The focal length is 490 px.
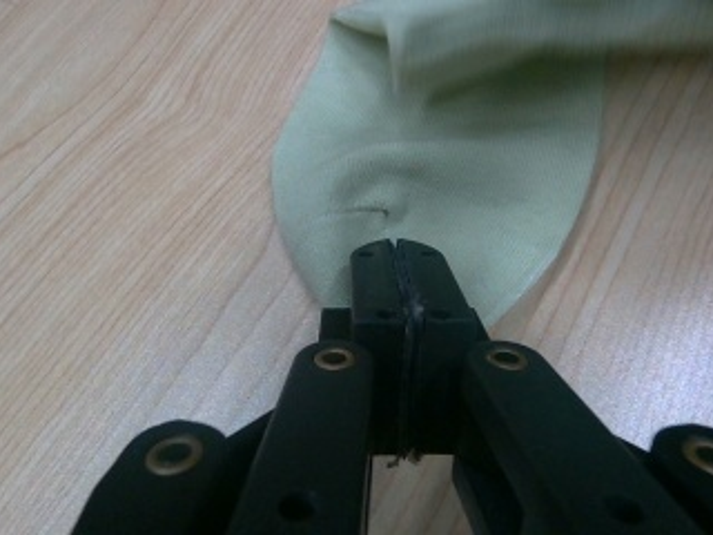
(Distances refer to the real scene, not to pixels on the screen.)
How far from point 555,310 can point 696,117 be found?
0.06 metres

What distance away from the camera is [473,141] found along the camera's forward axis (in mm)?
111

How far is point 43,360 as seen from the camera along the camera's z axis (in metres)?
0.12

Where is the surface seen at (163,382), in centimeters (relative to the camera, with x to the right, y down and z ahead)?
(-4.6, 2.8, 11.5)

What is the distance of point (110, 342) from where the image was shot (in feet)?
0.40

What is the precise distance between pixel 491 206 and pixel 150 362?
3.48 inches

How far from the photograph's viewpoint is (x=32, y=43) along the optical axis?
170 millimetres

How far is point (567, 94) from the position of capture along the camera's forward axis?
0.11 m

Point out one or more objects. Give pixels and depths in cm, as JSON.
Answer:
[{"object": "pale green sock", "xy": [453, 168], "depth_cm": 10.8}]

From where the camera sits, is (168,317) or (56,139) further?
(56,139)

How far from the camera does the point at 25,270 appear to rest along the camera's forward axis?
0.13 m

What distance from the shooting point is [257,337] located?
116 millimetres

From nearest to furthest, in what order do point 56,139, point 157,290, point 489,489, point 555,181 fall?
point 489,489 → point 555,181 → point 157,290 → point 56,139

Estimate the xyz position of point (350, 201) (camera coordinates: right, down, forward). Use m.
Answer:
(-0.001, -0.015, 0.110)

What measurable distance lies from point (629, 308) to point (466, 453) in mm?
56

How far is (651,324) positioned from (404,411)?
62 mm

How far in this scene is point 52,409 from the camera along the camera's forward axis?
0.383 ft

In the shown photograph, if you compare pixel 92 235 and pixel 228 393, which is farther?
pixel 92 235
